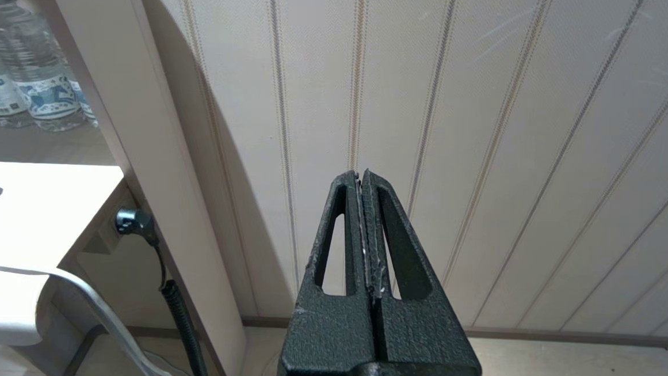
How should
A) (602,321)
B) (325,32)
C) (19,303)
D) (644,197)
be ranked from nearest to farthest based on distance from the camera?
(19,303) < (325,32) < (644,197) < (602,321)

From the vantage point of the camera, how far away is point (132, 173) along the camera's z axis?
0.460 metres

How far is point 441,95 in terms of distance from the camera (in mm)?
554

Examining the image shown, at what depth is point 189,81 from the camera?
0.574 metres

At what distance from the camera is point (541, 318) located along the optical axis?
0.869 m

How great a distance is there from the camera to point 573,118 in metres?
0.554

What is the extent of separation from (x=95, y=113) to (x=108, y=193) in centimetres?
9.8

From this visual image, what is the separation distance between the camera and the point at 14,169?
1.625ft

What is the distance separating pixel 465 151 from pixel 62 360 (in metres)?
1.107

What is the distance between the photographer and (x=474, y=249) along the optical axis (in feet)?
2.449

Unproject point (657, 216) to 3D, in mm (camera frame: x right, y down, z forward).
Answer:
(569, 51, 652)

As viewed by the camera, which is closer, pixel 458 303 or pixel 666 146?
pixel 666 146

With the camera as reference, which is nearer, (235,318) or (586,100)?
(586,100)

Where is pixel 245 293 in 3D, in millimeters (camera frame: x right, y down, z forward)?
(-227, 268, 928)

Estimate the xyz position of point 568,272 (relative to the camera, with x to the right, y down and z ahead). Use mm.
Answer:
(482, 175, 761)

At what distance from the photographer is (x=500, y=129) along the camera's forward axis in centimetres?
57.8

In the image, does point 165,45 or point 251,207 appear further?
point 251,207

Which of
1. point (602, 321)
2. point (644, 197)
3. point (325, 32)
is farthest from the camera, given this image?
point (602, 321)

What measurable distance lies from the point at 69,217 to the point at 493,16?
0.574 m

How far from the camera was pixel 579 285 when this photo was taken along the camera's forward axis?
0.786m

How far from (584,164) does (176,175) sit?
66.0 cm

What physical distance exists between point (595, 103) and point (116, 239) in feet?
2.230

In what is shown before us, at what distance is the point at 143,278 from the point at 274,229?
39.6 centimetres
